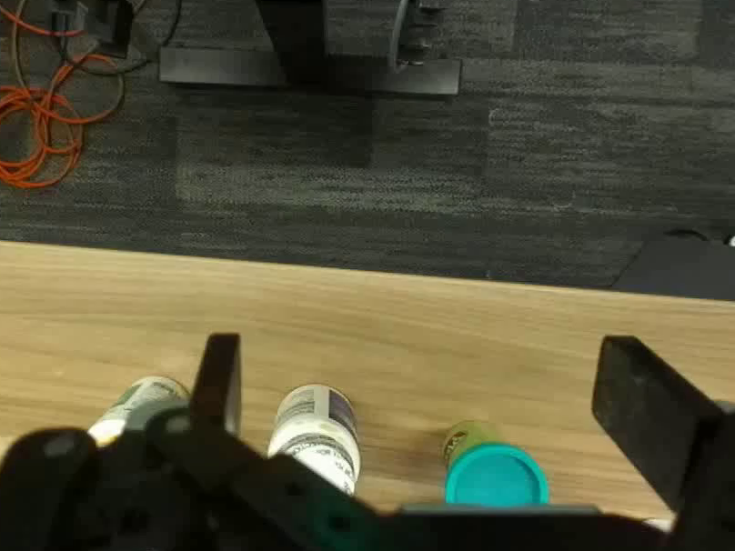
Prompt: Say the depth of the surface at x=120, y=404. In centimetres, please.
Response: 35.4

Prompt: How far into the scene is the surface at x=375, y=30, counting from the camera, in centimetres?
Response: 137.1

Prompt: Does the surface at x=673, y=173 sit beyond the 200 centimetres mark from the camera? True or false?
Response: False.

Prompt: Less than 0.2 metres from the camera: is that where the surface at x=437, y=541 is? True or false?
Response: True.

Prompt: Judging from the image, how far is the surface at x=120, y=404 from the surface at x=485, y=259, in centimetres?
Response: 115.7

